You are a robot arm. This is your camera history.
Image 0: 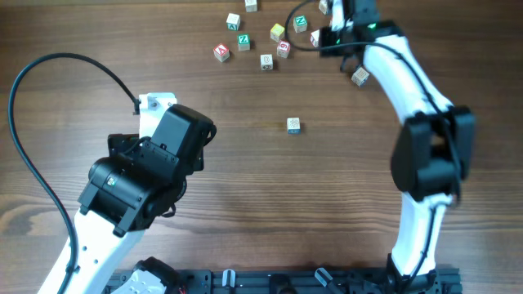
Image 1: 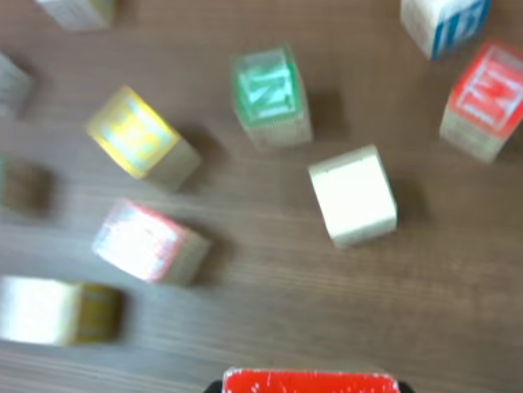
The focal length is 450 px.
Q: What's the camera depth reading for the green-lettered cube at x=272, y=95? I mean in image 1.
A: 0.208 metres.
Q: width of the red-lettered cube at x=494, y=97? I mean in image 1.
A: 0.032 metres.
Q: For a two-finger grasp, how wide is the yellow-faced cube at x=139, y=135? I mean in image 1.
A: 0.031 metres.
